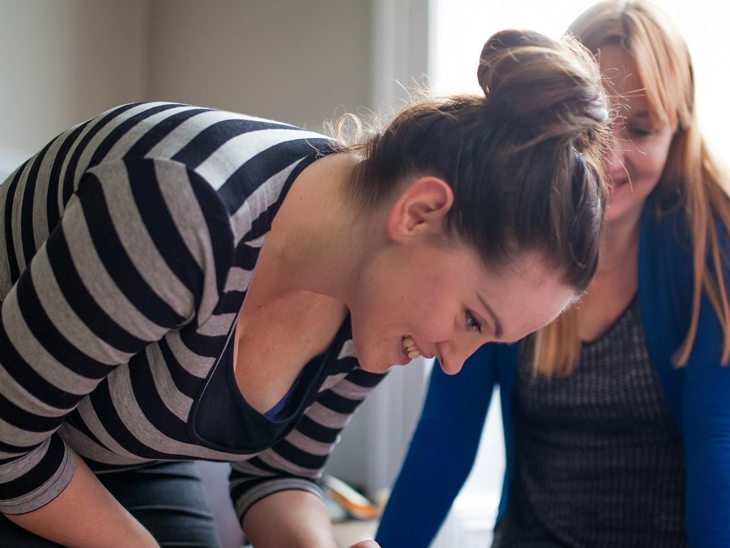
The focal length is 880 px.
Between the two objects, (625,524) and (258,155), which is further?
(625,524)

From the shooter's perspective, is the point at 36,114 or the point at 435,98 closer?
the point at 435,98

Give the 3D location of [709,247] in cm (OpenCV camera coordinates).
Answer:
(45, -3, 111)

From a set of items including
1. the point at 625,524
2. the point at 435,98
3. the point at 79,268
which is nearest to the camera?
the point at 79,268

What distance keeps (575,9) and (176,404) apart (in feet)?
6.09

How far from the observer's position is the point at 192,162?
722 millimetres

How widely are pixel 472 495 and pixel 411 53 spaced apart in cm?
120

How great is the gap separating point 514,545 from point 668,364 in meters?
0.31

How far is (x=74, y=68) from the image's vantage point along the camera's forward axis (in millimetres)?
2504

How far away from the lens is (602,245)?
0.87 m

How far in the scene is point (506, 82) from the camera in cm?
77

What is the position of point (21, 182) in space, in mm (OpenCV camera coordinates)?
(-320, -86, 867)

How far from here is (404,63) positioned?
7.87ft

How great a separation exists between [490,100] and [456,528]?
5.63 feet

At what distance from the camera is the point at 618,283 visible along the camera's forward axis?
1203mm

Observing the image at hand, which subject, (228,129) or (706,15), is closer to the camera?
(228,129)

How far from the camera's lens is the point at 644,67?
3.57 feet

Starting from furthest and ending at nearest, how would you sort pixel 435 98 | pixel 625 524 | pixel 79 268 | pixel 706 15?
pixel 706 15, pixel 625 524, pixel 435 98, pixel 79 268

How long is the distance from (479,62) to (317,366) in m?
0.36

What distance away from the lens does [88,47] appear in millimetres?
2553

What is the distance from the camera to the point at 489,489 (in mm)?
2343

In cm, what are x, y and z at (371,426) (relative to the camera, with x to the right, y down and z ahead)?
(2, 41, 239)

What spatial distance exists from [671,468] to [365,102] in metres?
1.59
